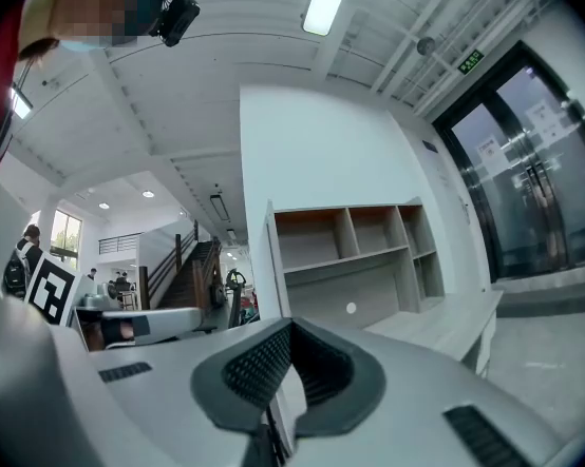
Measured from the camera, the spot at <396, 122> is 1.184 m away.
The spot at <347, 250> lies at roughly 0.617 m from the camera.
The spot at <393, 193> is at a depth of 0.892 m.
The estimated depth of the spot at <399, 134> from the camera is 1.169 m.
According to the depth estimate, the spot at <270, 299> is 0.568 m from the camera.
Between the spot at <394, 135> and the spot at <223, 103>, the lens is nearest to the spot at <394, 135>.
